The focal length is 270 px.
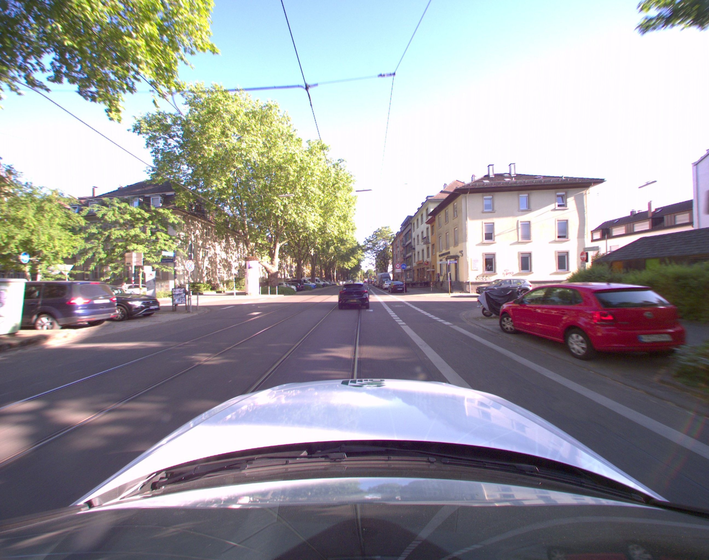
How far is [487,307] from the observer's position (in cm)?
1039

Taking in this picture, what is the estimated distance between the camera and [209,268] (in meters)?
39.2

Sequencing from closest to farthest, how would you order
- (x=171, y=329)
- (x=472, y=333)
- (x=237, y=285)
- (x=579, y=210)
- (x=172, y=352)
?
(x=172, y=352) → (x=472, y=333) → (x=171, y=329) → (x=579, y=210) → (x=237, y=285)

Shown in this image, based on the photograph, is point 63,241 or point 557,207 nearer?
point 63,241

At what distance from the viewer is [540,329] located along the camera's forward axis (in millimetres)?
6163

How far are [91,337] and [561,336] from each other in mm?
13047

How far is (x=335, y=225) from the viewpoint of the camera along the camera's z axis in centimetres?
3416

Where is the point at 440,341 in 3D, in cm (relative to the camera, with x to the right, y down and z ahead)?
(204, 156, 666)

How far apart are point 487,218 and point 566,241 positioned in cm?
745

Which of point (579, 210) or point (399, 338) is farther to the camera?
point (579, 210)

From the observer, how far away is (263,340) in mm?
7082

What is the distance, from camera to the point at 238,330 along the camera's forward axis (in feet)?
28.2

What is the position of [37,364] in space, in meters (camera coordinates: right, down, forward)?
(-6.55, 1.74, 5.39)

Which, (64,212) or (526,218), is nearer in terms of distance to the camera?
(64,212)

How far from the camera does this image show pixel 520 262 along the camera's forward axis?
2519 centimetres

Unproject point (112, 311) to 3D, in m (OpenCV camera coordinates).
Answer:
(-9.36, 1.24, 10.04)

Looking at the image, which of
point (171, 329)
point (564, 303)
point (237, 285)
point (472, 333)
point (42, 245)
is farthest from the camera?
point (237, 285)

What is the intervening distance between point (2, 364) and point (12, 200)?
1695 centimetres

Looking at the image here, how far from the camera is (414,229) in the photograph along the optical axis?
5417cm

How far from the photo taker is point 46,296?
27.7ft

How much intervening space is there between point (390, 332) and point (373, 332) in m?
0.51

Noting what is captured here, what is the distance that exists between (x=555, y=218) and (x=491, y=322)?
2181 centimetres

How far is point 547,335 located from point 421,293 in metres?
21.1
